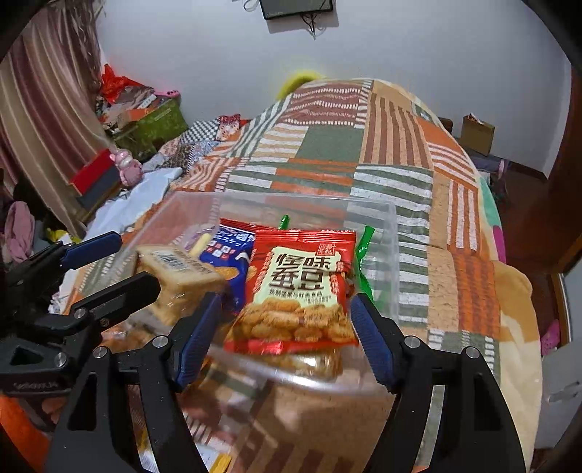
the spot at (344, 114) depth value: 39 centimetres
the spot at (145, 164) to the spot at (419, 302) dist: 118 centimetres
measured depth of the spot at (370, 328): 8 centimetres
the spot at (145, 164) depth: 91 centimetres
